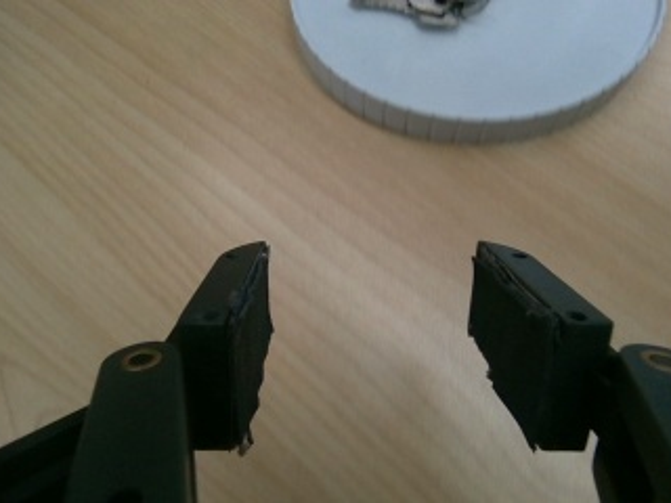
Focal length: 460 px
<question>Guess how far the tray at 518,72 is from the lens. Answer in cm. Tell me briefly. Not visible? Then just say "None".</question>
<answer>Estimated at 18.8 cm.</answer>
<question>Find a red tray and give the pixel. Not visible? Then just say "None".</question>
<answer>None</answer>
